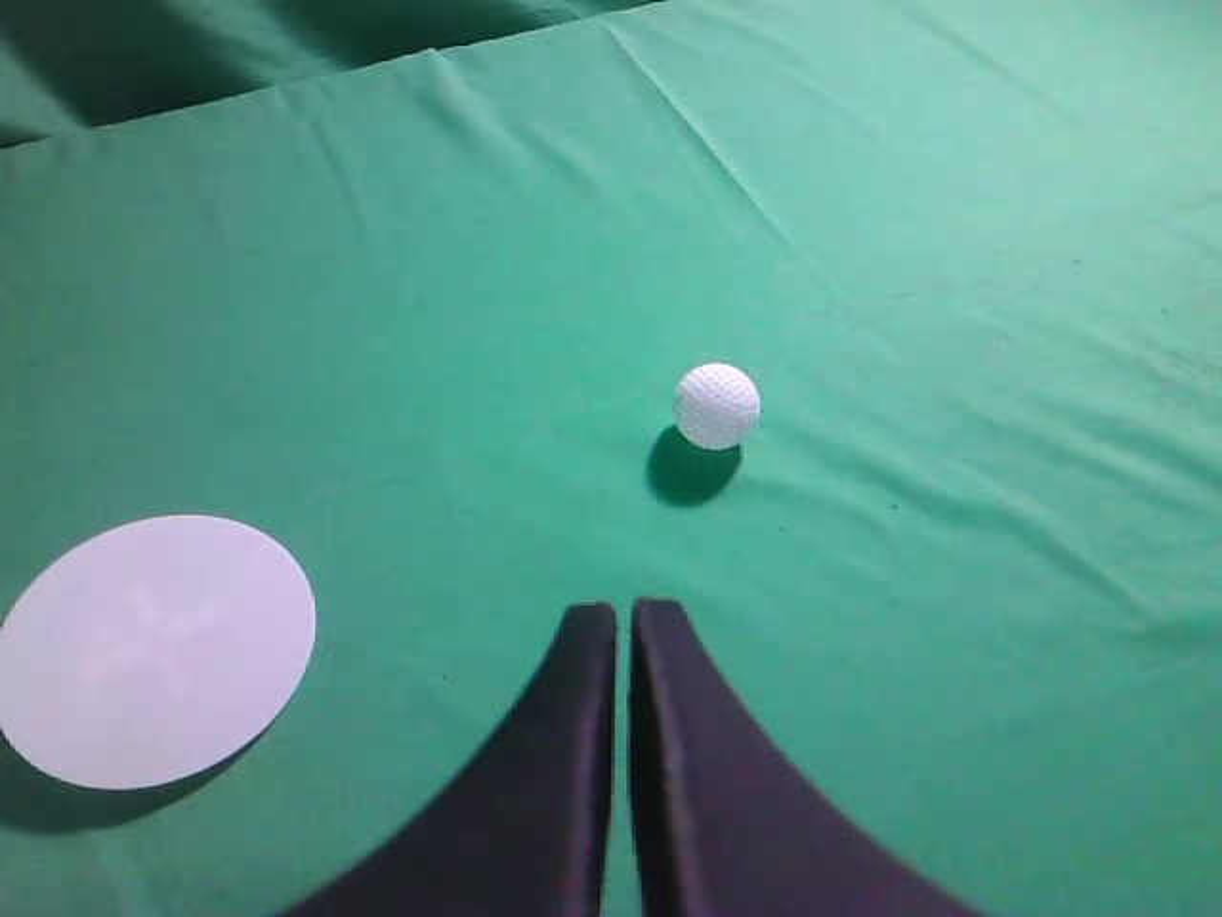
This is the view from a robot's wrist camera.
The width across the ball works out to 3.8 cm.
